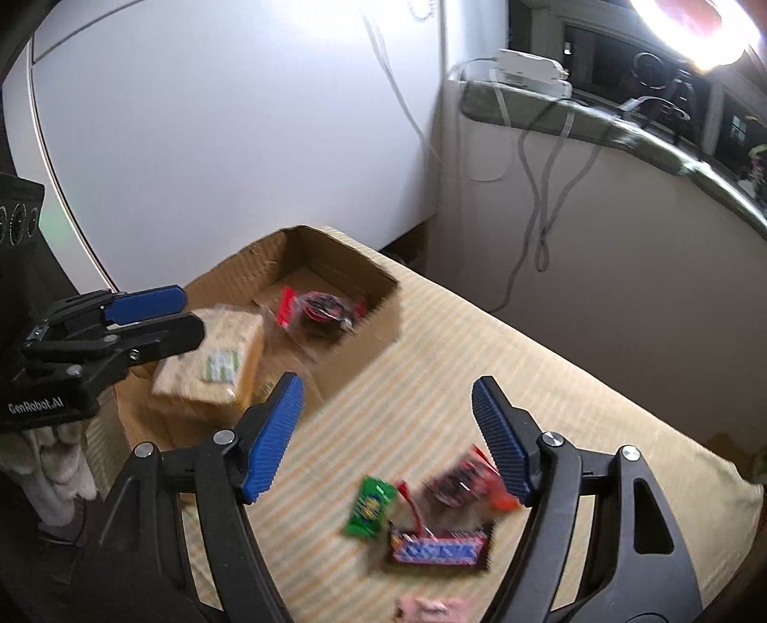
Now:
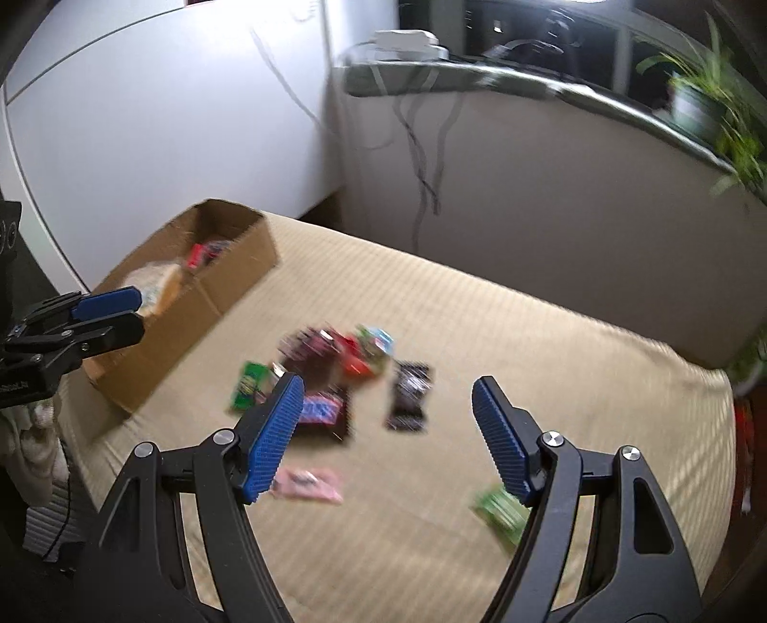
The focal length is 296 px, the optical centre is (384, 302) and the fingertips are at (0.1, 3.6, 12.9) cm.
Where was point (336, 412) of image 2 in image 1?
[479, 549]
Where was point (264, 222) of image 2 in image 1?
[398, 293]
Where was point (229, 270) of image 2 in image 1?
[349, 355]
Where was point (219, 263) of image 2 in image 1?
[340, 351]
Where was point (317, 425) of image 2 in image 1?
[461, 565]
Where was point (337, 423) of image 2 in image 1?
[478, 560]
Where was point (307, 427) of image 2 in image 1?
[449, 567]
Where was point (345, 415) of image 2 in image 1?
[486, 551]
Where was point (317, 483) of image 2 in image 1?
[447, 611]
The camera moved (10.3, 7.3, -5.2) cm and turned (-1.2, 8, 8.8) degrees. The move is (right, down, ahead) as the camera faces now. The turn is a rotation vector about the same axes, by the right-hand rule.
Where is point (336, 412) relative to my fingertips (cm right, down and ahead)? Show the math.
Same point in image 1: (479, 549)
Lens distortion: too large to triangulate
Estimated depth: about 20.0 cm
Right of the camera: about -3.4 cm
Down from the camera: about 7.9 cm
Offset = (right, down, depth) - fingertips = (-3.4, 7.9, 20.0) - (0.1, 3.6, 12.9) = (-3.5, 4.3, 7.1) cm
Between the fingers? no
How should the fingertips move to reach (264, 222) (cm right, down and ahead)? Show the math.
Same point in image 1: (398, 293)
Lens distortion: too large to triangulate
Estimated depth: about 28.5 cm
Right of the camera: about -12.6 cm
Down from the camera: about -8.4 cm
Offset = (right, down, depth) - fingertips = (-12.6, -8.4, 28.5) - (0.1, 3.6, 12.9) = (-12.7, -12.0, 15.6) cm
Between the fingers? no
